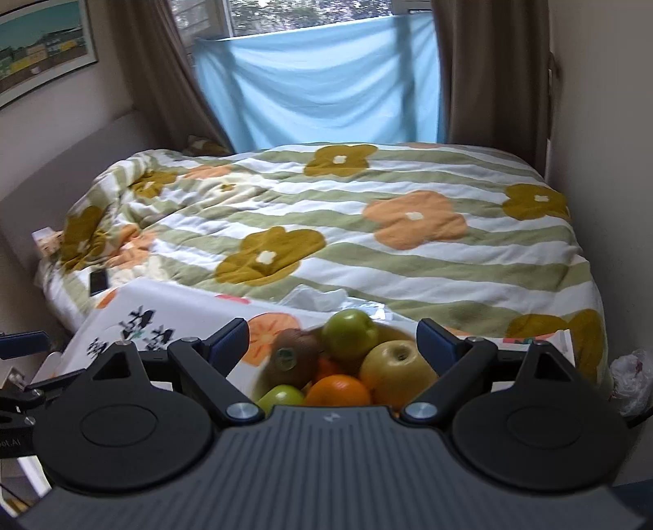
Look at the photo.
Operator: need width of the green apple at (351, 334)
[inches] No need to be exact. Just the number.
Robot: 2
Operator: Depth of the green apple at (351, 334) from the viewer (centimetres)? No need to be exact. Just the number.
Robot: 28
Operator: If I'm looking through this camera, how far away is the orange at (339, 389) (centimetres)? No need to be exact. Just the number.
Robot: 23
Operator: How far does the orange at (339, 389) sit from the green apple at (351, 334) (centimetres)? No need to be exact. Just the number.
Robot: 6
